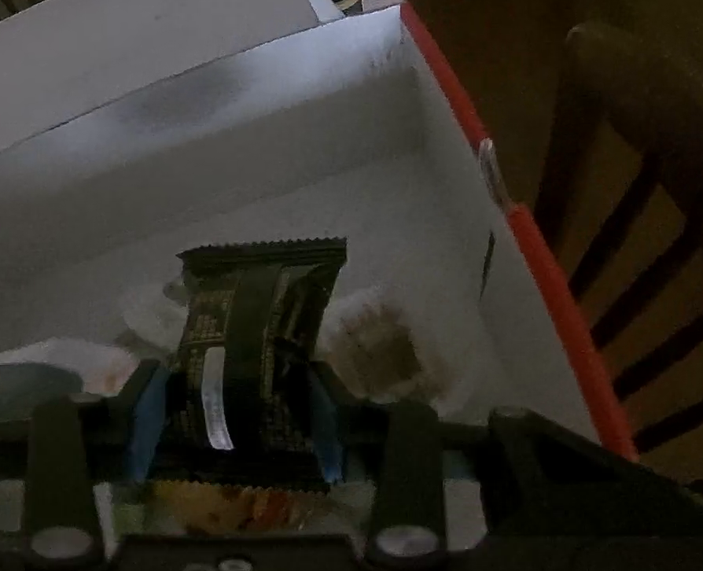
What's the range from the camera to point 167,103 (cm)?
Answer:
Approximately 26.3 cm
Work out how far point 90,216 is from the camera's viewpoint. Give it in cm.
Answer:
Approximately 31.2 cm
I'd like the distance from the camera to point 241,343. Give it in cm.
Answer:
Approximately 13.0 cm
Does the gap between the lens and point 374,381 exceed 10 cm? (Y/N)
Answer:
Y
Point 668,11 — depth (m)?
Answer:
Approximately 1.334 m
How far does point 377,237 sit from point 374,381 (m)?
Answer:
Approximately 0.096 m
